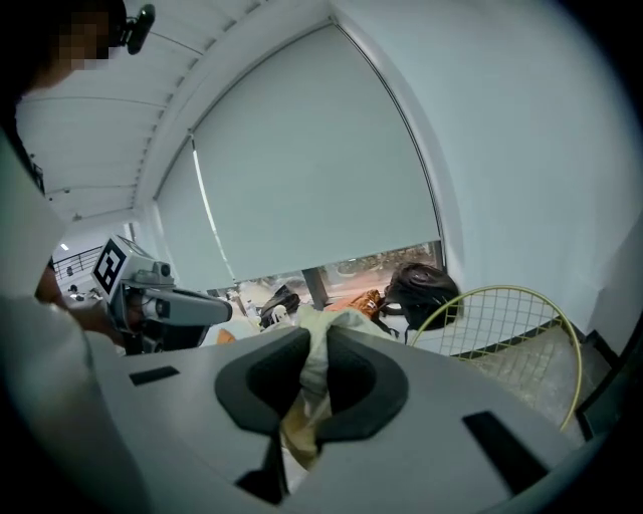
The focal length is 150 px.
What's the depth to the spot at (255, 252)? A rough figure will do. Don't use digits.
one hundred twenty centimetres
Camera-to-spot at (253, 272) range? A rough figure will do. Don't use digits.
one hundred twenty-eight centimetres
Q: distance between the spot at (380, 307) and the spot at (253, 272)? A rough figure will do. Don't use digits.
one hundred five centimetres
what is distance of the spot at (292, 344) to the camera
A rough figure will do. Don't use digits.
eight centimetres
What depth would a depth sensor at the camera report for the spot at (449, 187)? A rough figure will do. Don't use digits.
fifty-one centimetres
distance the spot at (449, 187) and the spot at (255, 252)
A rough figure will do. Don't use digits.
one hundred thirty-one centimetres
How far apart, point to point, are the spot at (292, 344) and the spot at (195, 145)? A rough figure will do. Don't use digits.
two hundred seven centimetres
What's the camera depth reading for the spot at (380, 307)? A rough figure will do. Don't use digits.
eighty-nine centimetres
